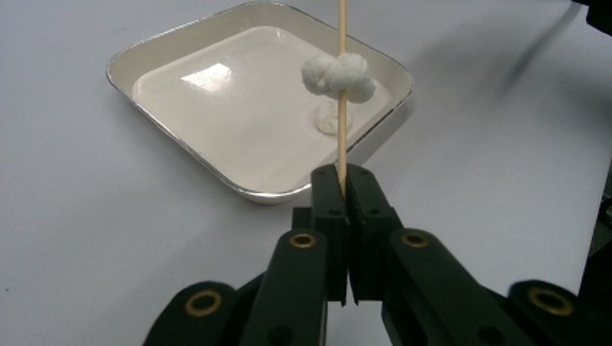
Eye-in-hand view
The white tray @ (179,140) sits 153 mm from the camera.
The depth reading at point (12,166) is 155 mm.
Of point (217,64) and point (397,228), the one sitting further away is point (217,64).
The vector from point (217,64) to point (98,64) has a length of 78 mm.
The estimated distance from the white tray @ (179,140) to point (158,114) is 46 mm.
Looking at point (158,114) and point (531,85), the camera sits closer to point (158,114).
